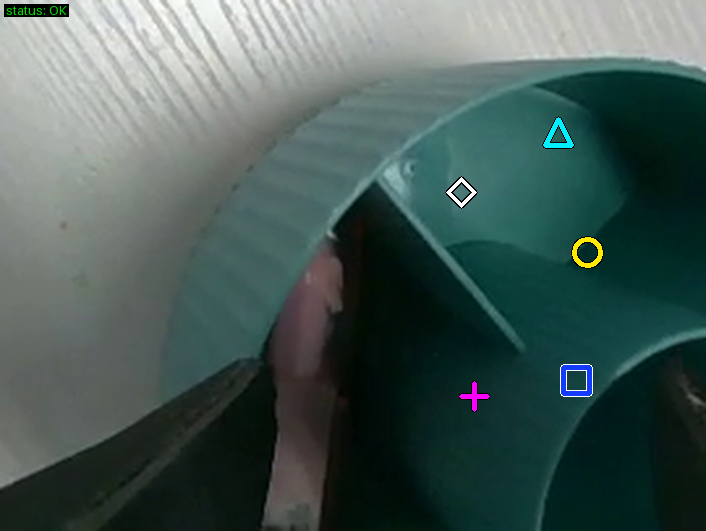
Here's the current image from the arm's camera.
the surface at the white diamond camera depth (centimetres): 25
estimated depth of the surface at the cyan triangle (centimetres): 25
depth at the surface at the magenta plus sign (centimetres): 18
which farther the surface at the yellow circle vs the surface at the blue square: surface at the yellow circle
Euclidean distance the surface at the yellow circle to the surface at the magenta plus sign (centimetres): 9
